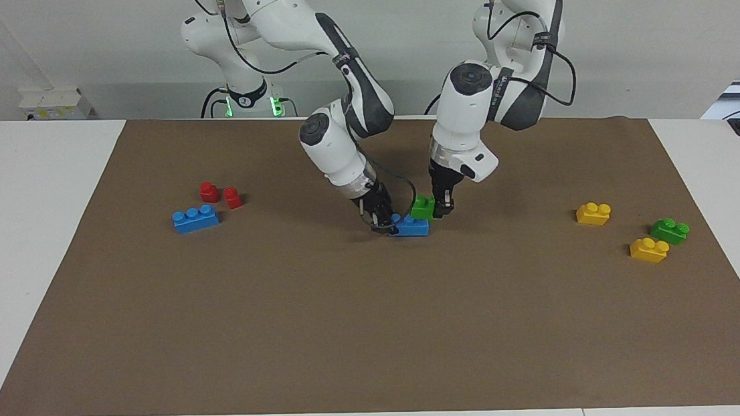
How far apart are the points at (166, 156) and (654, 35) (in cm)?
198.0
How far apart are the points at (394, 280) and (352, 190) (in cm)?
24.6
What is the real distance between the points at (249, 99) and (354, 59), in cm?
60.5
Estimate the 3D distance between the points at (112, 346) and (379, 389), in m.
0.555
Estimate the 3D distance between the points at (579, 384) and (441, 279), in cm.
33.7
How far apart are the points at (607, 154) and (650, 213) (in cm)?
20.5
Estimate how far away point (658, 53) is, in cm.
185.0
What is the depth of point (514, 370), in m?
0.833
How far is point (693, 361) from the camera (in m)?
0.850
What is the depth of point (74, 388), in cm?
79.9
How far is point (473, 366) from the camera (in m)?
0.835
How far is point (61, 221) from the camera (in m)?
1.014
